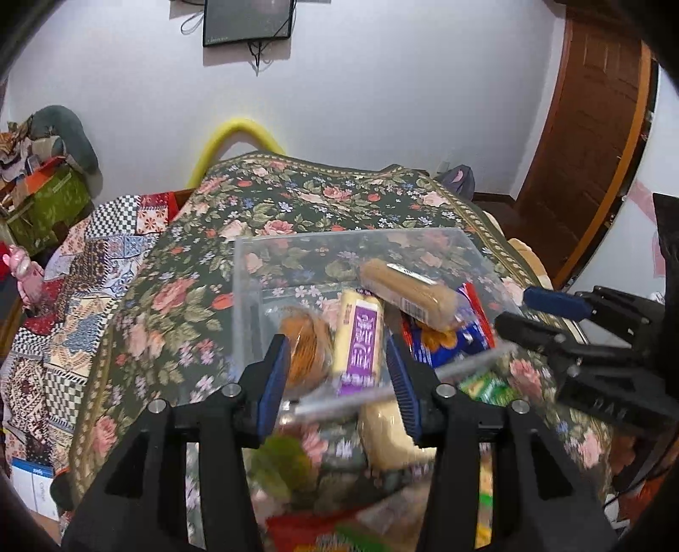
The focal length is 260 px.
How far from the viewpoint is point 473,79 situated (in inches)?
43.41

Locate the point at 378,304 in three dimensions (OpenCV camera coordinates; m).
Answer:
(0.038, 0.030, 0.256)

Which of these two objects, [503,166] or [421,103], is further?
[503,166]

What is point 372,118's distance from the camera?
1.228m

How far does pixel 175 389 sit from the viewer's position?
187mm

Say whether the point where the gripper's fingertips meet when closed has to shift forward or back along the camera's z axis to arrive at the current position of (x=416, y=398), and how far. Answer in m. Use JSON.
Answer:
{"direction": "back", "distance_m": 0.057}

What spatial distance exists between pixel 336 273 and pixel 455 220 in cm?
31.3

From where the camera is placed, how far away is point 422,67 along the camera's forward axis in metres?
1.033

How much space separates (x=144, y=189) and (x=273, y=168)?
45.48 inches

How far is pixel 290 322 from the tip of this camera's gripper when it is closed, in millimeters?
82

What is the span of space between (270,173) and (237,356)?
44.6 cm

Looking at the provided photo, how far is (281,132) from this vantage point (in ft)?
3.842

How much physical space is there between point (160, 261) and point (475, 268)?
0.436 meters

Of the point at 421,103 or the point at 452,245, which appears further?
the point at 421,103

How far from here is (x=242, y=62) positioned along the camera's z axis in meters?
0.843

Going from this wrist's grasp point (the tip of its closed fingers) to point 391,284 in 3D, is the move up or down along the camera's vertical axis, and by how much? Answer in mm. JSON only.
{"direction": "up", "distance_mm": 26}

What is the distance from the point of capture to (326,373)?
7.89 inches

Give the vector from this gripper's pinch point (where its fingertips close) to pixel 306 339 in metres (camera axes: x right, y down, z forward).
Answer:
(-0.025, 0.015, 0.063)

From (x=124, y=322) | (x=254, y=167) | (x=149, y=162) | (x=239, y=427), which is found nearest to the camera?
(x=239, y=427)

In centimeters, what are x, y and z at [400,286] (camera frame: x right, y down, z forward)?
(5.4, 1.1, 22.7)

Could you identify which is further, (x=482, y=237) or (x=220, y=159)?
(x=220, y=159)

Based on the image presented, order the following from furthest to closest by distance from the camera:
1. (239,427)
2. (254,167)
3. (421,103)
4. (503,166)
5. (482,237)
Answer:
(503,166), (421,103), (254,167), (482,237), (239,427)

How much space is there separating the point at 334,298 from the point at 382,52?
1342 millimetres

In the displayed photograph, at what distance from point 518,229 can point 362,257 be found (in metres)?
2.024

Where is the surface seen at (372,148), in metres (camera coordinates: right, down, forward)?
(0.188, -0.720, 1.368)

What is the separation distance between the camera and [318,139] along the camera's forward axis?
1251 mm

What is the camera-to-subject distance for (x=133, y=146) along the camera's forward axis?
0.919 meters
